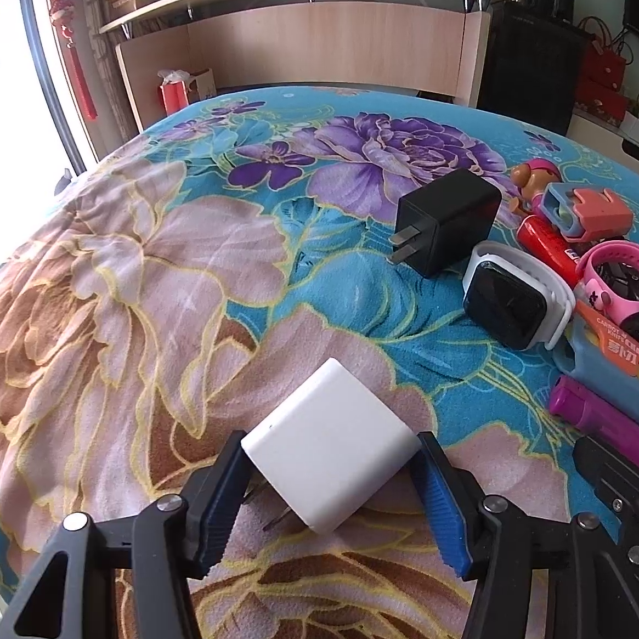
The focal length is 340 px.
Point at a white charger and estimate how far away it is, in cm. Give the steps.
Location: (332, 444)
Opposite edges: (279, 493), (379, 400)
Size in the image = sqrt((379 - 279)^2 + (493 - 400)^2) = 137 px
Physical size ≈ 4.1 cm
Depth = focal length * physical size / size in the image = 340 * 4.1 / 137 = 10.2 cm
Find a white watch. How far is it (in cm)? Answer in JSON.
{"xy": [514, 295], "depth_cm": 12.3}
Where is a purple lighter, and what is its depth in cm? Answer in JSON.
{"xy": [575, 404], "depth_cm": 11.0}
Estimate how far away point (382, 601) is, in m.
0.086
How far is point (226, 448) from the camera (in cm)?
10.5
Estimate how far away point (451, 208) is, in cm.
13.7
